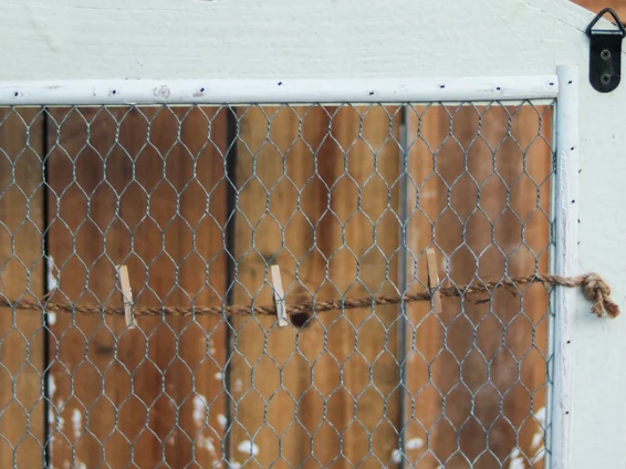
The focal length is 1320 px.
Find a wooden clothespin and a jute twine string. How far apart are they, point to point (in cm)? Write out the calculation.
Wooden clothespin: pixel (433, 279), depth: about 74.4 cm
Jute twine string: pixel (303, 306), depth: about 75.4 cm
Offset in the image plane: about 7.4 cm
Depth offset = 75.4 - 74.4 = 1.0 cm
Distance = sqrt(offset in the image plane^2 + depth offset^2) = sqrt(7.4^2 + 1.0^2) = 7.5 cm
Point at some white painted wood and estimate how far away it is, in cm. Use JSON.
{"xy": [211, 91], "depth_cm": 69.7}
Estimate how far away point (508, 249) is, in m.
0.822
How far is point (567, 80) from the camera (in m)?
0.713
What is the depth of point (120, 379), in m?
0.820
